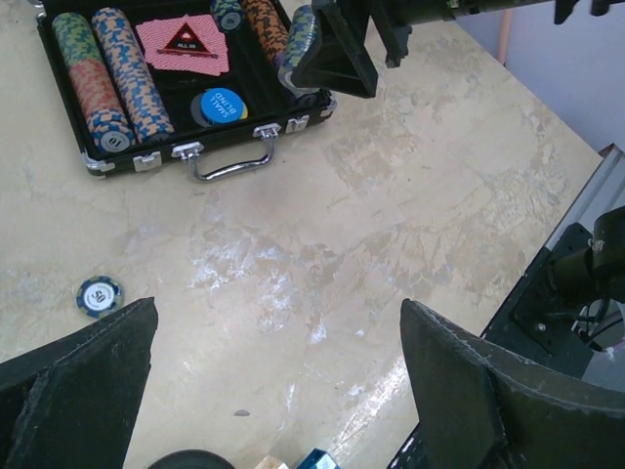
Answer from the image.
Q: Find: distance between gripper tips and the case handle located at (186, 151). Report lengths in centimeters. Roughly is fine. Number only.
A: 34
